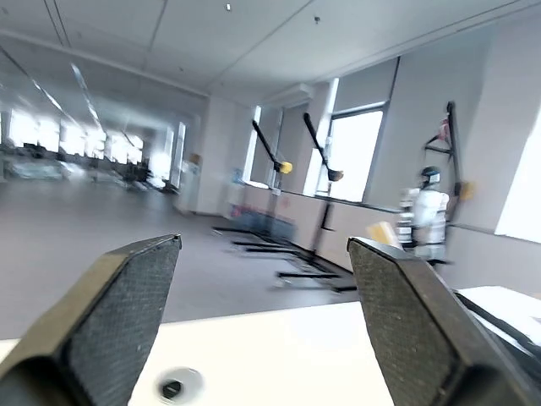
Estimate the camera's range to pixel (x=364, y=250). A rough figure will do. ~85 mm
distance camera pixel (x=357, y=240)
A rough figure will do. ~92 mm
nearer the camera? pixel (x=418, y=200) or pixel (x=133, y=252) pixel (x=133, y=252)
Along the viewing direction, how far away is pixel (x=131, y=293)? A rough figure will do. ~66 mm
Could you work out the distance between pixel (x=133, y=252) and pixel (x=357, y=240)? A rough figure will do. ~72 mm
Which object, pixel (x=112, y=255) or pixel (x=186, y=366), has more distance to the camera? pixel (x=186, y=366)
